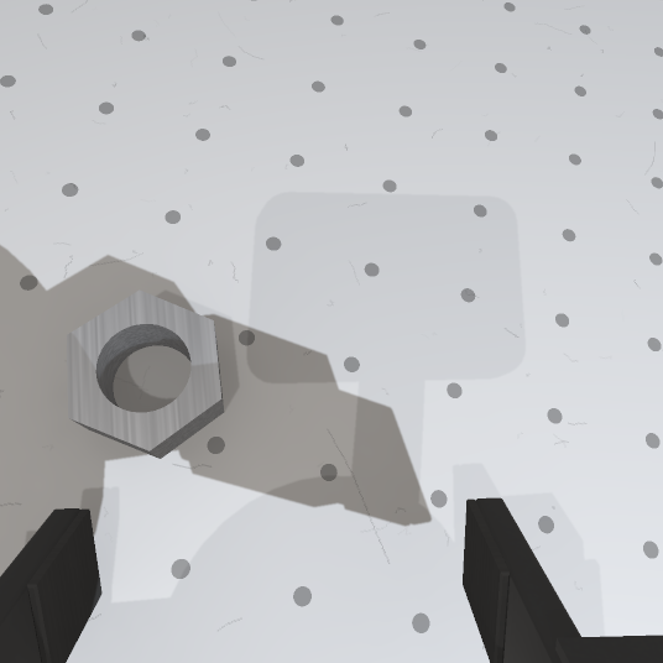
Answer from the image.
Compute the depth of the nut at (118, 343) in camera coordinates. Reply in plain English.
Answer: That's 130 mm.
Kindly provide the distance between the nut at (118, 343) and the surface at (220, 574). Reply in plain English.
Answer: About 58 mm apart.
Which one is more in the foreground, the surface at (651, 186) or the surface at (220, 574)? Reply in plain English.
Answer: Should be the surface at (220, 574).
